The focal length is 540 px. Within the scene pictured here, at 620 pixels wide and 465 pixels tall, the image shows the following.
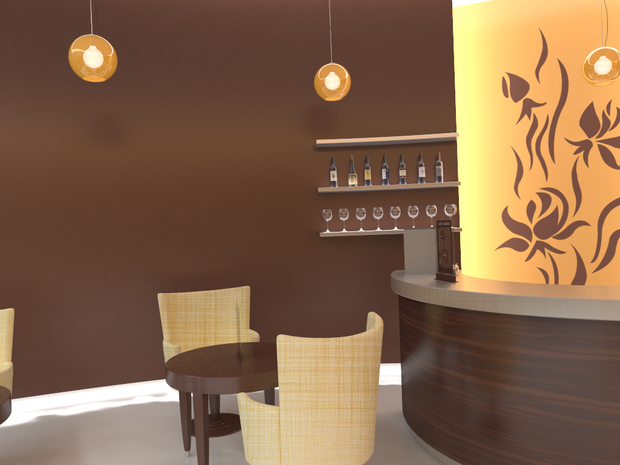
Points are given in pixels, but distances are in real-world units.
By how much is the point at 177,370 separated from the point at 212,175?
242 centimetres

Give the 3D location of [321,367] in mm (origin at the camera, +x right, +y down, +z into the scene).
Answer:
(52, 594, 2369)

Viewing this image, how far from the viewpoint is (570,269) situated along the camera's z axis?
551cm

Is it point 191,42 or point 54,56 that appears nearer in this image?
point 54,56

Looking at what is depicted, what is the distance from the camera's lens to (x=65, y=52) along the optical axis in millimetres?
4738

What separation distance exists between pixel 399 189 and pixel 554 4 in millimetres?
2552

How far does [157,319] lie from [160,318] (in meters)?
0.03

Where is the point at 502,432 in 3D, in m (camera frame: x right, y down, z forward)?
(1.02, 1.07, 2.86)

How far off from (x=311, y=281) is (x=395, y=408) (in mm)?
1500

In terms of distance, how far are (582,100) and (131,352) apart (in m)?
5.05

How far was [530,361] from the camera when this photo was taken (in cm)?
273

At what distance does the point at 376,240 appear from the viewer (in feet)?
17.2

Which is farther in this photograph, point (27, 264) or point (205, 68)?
point (205, 68)

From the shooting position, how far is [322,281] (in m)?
5.27

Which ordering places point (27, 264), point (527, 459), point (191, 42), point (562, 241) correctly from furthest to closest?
point (562, 241)
point (191, 42)
point (27, 264)
point (527, 459)

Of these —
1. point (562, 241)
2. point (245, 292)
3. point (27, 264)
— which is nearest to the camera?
point (245, 292)

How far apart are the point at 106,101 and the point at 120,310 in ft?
6.23

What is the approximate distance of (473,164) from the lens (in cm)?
583

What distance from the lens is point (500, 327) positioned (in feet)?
9.32

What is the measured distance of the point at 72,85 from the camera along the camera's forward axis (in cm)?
476

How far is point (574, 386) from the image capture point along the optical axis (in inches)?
103

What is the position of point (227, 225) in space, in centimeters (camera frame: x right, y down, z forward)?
(-79, -7, 515)

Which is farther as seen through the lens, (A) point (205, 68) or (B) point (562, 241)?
(B) point (562, 241)
